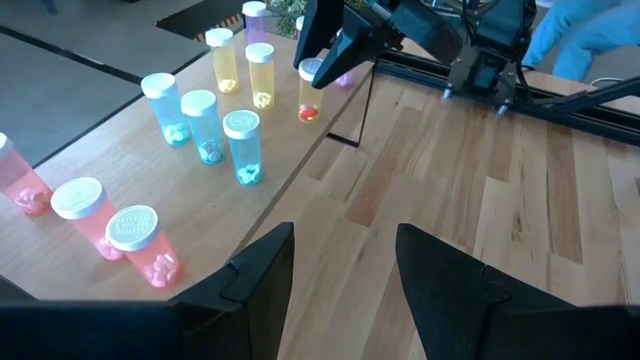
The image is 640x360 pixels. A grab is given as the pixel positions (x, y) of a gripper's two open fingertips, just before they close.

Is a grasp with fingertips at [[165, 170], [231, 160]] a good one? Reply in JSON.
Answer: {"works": false, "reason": "finger_hits_object"}

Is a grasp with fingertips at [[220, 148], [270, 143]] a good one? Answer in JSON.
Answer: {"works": true}

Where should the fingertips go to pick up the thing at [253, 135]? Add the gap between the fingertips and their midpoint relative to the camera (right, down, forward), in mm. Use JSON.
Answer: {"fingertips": [[214, 155], [276, 147]], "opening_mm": 48, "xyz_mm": [-60, -24, 255]}

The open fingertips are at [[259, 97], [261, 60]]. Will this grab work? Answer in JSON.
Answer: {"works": true}

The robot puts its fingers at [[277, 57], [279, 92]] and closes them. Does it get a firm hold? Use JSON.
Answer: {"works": false, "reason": "blocked"}

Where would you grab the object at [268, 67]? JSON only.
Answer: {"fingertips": [[238, 78], [285, 76]]}

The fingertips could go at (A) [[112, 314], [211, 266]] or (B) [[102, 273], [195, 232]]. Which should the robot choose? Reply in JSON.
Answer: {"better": "B", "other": "slips"}

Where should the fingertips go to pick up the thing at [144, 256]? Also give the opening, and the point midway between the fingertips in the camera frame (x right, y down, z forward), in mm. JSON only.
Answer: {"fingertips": [[110, 278], [187, 229]], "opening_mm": 49, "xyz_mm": [-104, 42, 196]}

